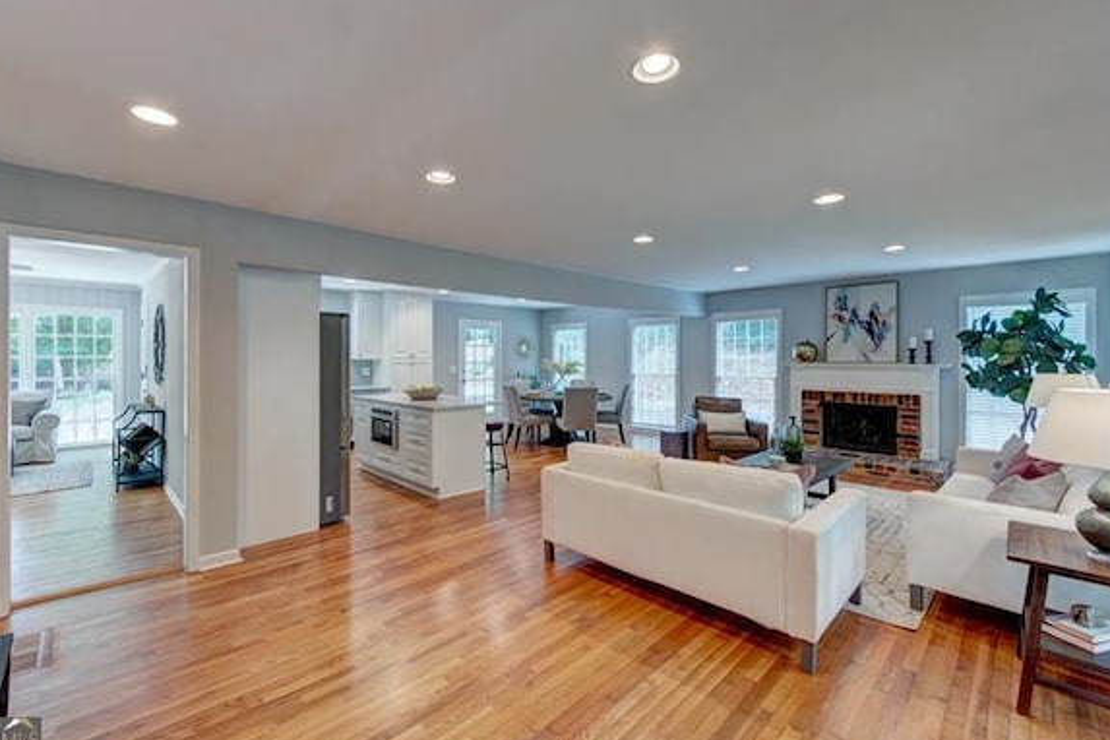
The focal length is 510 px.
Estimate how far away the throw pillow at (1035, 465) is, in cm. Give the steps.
Endpoints: (1010, 463), (1061, 469)
Physical size ≈ 32.2 cm
Apparent size = √((1061 - 1010)² + (469 - 463)²) = 51 px
Depth = focal length · physical size / apparent size = 510 · 32.2 / 51 = 322.0 cm
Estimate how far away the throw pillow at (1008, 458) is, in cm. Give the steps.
Endpoints: (1022, 437), (992, 481)
Physical size ≈ 40.2 cm
Apparent size = √((1022 - 992)² + (481 - 437)²) = 53 px
Depth = focal length · physical size / apparent size = 510 · 40.2 / 53 = 386.8 cm
